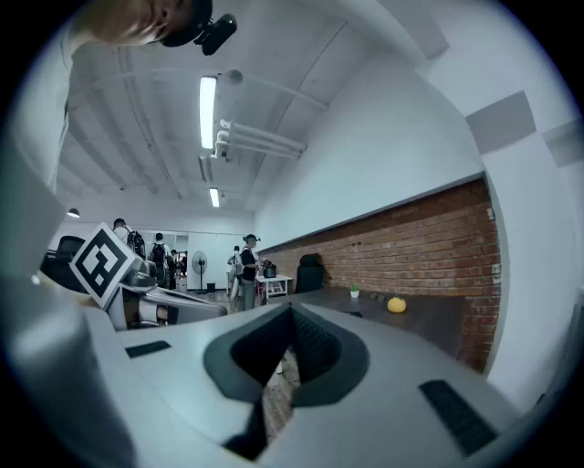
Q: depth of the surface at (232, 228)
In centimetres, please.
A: 486.0 centimetres, roughly.
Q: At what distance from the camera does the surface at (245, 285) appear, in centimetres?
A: The depth is 216.9 centimetres.
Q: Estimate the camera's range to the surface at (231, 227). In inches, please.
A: Around 190.9 inches.
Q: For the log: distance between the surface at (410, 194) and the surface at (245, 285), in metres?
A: Around 2.414 metres, point to point.
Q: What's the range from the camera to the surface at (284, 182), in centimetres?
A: 270.0 centimetres.
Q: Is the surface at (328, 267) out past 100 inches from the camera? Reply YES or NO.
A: NO
